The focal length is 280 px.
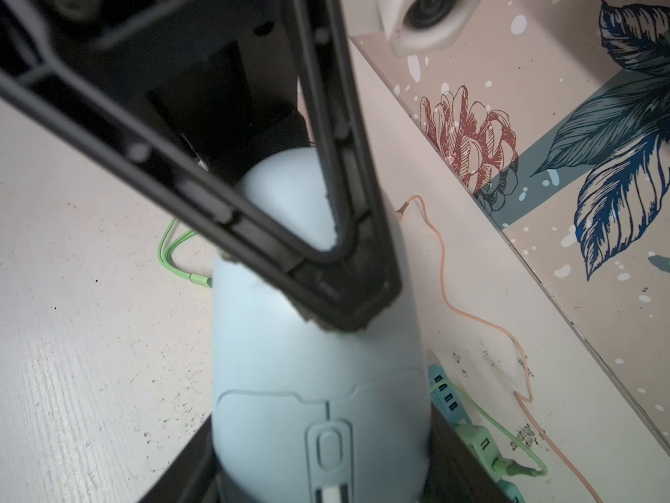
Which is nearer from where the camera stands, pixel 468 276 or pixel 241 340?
pixel 241 340

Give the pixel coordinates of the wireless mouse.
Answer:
[317,370]

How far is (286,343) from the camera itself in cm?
6.0

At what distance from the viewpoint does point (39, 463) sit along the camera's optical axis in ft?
0.749

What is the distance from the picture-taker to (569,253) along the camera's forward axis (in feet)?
1.666

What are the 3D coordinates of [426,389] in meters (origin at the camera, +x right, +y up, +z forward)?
(0.023, -0.032, 0.071)

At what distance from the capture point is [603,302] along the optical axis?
493mm

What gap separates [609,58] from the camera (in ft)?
1.287

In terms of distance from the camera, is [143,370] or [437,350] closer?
[143,370]

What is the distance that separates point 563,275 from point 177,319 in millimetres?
626

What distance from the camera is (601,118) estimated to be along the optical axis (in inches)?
16.52

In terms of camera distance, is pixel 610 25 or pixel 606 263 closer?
pixel 610 25

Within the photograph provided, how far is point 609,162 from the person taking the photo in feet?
1.411

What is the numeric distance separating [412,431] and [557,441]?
0.487 m

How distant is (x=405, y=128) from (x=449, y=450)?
0.595 m

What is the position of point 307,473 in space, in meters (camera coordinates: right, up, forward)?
(-0.006, -0.043, 0.060)

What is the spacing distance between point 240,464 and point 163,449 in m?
0.270

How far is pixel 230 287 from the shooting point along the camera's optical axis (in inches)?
2.63
